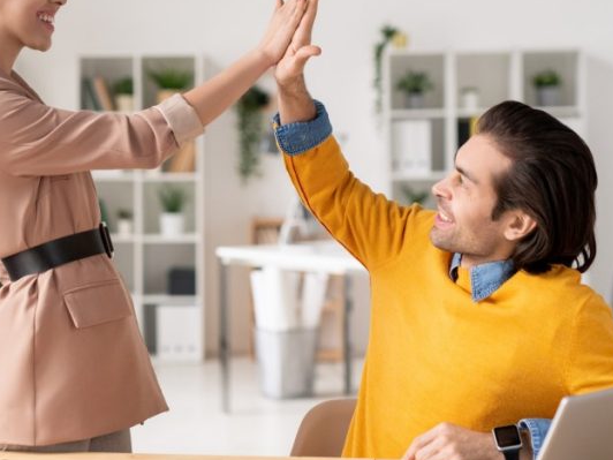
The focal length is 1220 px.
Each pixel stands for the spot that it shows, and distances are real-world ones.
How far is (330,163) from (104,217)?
5.37 m

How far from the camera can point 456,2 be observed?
7571 millimetres

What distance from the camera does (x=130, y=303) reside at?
2078 millimetres

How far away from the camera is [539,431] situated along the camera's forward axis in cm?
167

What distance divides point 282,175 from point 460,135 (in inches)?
44.0

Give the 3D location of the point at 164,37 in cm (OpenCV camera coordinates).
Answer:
(-89, -120, 759)

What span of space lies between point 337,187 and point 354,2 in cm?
567

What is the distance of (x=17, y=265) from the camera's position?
6.34 feet

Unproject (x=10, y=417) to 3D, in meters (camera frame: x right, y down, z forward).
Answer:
(-0.47, 0.30, 1.92)

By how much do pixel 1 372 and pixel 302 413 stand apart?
391cm

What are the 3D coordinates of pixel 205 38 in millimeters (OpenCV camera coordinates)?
(-627, -1191, 7575)

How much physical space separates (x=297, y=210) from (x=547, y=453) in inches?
199

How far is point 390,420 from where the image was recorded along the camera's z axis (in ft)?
6.34

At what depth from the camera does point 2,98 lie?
1858mm

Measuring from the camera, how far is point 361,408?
2.00 metres

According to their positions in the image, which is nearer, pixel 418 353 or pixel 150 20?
pixel 418 353

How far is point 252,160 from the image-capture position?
759 cm

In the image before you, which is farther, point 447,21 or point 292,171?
point 447,21

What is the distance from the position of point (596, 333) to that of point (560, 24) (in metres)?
6.12

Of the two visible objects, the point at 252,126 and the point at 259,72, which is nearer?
the point at 259,72

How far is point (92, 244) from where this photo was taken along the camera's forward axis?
1.97 metres
